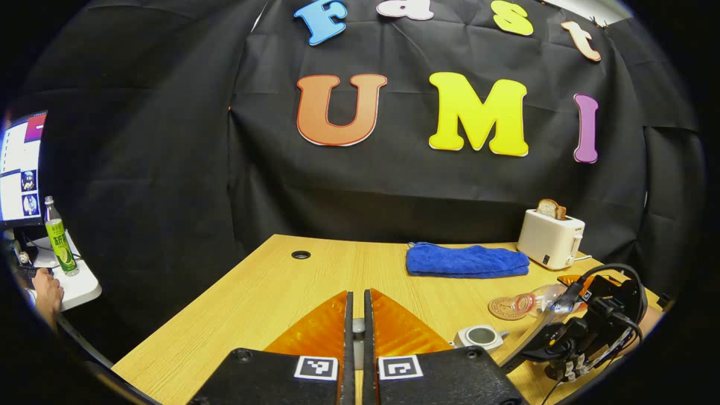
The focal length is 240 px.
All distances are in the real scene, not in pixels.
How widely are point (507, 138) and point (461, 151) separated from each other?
168mm

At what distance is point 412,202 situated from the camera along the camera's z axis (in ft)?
2.287

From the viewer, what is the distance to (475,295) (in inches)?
16.65

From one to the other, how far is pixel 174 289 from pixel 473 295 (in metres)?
0.881

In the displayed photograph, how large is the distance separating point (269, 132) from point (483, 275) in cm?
79.9

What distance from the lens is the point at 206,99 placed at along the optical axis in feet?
1.947

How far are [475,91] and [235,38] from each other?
91.4 cm

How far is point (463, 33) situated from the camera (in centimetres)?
56.7

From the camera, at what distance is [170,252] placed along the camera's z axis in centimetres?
55.9

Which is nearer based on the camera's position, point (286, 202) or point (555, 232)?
point (555, 232)

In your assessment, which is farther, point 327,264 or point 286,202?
point 286,202

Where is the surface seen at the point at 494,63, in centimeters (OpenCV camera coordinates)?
(45.9, -53.0, 56.9)

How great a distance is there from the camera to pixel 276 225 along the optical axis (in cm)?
80.3

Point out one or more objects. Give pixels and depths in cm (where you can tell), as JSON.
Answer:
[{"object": "white toaster", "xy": [549, 236], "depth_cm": 49.0}, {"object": "monitor", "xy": [21, 168]}, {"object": "folded blue towel", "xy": [467, 260], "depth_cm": 54.2}, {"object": "green bottle", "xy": [60, 239]}, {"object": "coaster", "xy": [505, 307], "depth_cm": 35.7}, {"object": "teapot lid", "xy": [354, 330]}]

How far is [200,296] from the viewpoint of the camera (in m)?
0.342

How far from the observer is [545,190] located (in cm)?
61.3

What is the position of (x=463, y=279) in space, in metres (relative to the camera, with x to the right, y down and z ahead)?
(0.245, 0.211, 0.498)
